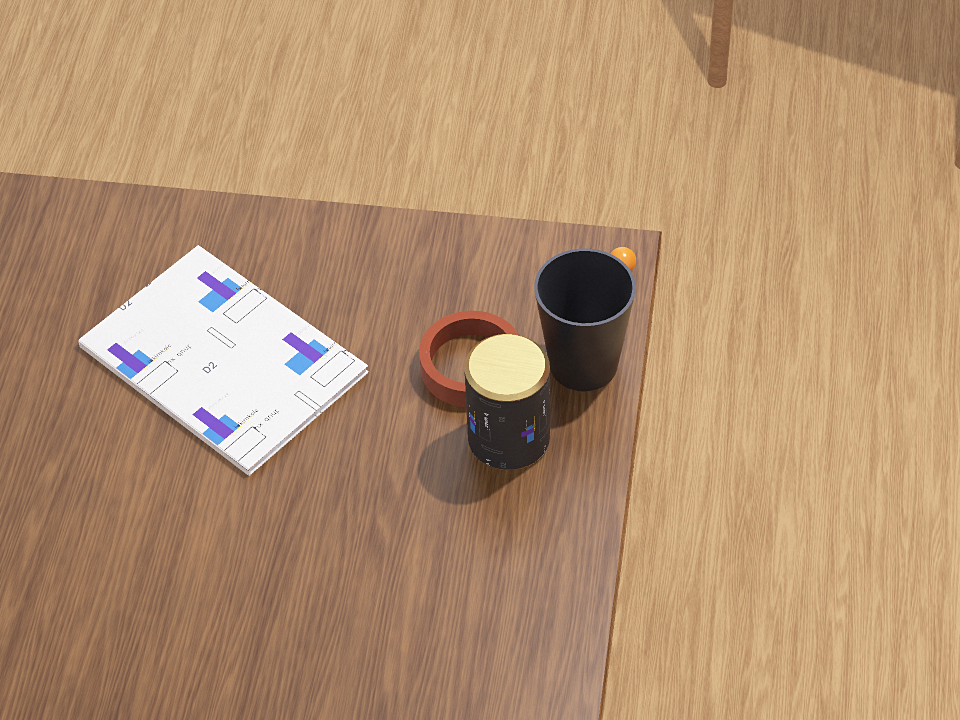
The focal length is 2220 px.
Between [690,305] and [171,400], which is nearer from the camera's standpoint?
[171,400]

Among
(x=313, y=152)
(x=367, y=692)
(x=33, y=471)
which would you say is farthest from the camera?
(x=313, y=152)

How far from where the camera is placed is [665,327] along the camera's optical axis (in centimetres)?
298.1

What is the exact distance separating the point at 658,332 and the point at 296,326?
0.982m

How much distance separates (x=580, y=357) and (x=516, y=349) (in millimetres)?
82

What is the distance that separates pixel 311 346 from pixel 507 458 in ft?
0.753

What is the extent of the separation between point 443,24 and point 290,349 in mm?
1387

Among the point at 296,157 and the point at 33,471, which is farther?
the point at 296,157

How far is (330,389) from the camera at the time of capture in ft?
6.682

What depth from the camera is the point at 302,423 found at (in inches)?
79.52

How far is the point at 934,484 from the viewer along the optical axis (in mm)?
2811

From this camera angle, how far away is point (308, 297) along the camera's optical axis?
211.9 centimetres

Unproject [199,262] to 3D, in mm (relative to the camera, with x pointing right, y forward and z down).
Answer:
(-269, 2136, -94)

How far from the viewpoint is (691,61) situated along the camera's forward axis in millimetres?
3293

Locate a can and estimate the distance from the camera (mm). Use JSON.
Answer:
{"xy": [508, 401], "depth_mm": 1904}

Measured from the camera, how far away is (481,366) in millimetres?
1922

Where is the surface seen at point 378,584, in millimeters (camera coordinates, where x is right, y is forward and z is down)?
(-87, 1917, 193)

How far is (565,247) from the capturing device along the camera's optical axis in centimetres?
215.0
